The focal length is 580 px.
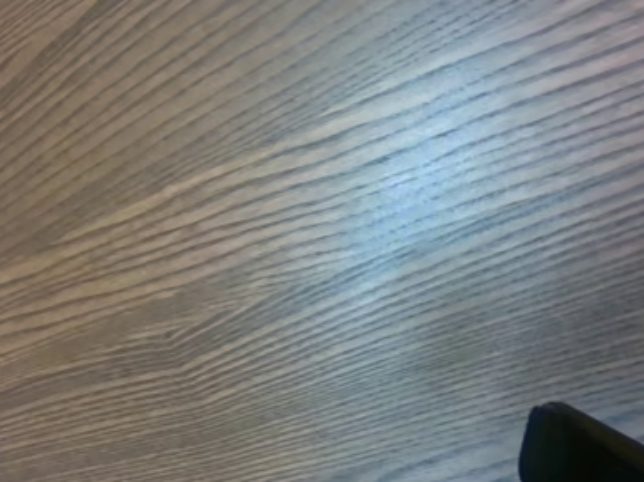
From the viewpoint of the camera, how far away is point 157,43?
30.0 centimetres

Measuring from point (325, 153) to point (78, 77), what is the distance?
0.156 metres

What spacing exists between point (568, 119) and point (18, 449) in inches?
13.85

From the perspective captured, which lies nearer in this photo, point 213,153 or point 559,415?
point 559,415

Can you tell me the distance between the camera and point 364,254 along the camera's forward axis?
27.3cm

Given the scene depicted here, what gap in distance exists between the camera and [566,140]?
0.809 ft

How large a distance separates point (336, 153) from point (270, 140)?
1.34 inches

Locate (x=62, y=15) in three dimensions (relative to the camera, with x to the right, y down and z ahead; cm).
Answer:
(-15.2, -13.3, 31.7)

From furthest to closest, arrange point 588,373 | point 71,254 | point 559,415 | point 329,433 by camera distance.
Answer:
point 71,254, point 329,433, point 588,373, point 559,415

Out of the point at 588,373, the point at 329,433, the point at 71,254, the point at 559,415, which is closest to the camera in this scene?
the point at 559,415

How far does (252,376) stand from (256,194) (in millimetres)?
92

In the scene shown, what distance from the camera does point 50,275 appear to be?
327mm

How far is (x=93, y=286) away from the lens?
1.046 feet

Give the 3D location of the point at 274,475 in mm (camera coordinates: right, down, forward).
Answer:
(-25, 118, 292)

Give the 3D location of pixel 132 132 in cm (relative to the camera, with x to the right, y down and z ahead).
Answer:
(-10.5, -6.0, 30.7)

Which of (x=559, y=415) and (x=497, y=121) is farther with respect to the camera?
(x=497, y=121)

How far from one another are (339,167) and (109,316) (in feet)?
0.512

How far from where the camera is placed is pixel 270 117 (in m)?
0.283

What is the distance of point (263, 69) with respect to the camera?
28.3 cm

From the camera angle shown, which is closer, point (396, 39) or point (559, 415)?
point (559, 415)

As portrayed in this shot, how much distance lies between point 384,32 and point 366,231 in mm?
91

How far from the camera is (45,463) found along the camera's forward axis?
1.097 ft

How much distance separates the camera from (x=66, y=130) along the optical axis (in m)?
0.320
